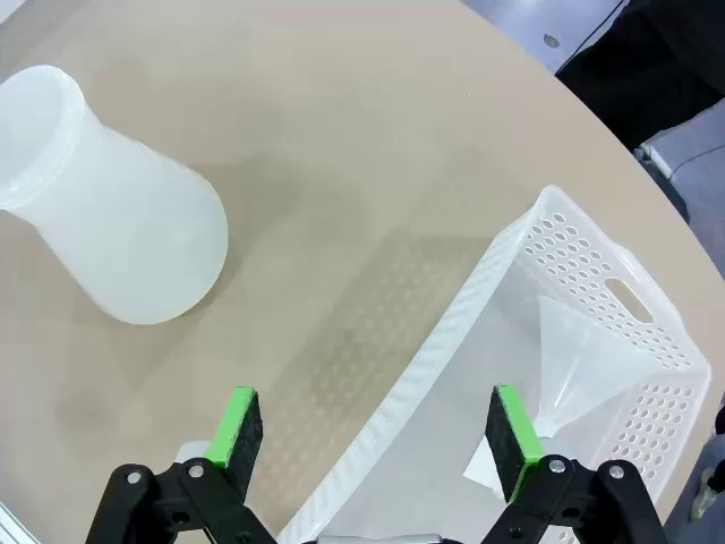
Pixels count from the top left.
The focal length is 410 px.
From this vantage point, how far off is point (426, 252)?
The camera is 27.8cm from point (426, 252).
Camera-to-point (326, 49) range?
28.5cm from the camera.
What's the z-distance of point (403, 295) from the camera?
About 27.1cm.
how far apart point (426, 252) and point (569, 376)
Looks like 15.1cm.
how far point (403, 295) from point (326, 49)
Best guess: 19.8cm.
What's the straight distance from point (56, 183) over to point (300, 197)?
The distance is about 18.1cm.
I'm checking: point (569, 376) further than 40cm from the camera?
no
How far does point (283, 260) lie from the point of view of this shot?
The camera is 26.0cm from point (283, 260).
